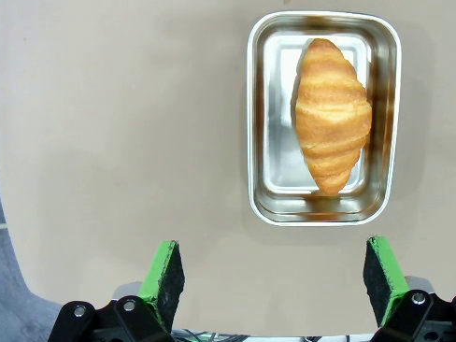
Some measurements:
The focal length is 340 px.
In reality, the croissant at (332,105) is 6.7 centimetres wide.
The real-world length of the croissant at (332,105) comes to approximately 14.0 centimetres.
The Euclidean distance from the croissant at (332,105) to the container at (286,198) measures 11.7 centimetres.
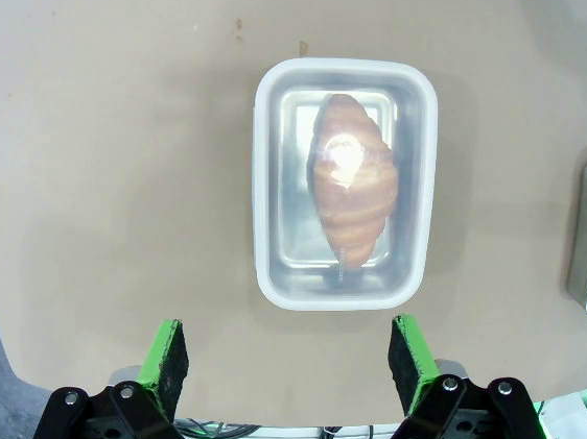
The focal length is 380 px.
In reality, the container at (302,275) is 14.0 centimetres wide.
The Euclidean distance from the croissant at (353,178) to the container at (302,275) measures 11.4 centimetres.
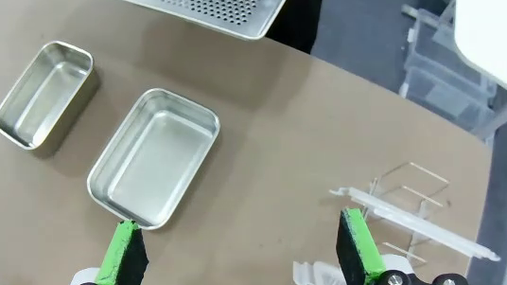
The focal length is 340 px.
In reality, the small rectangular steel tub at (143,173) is 12.7 centimetres wide.
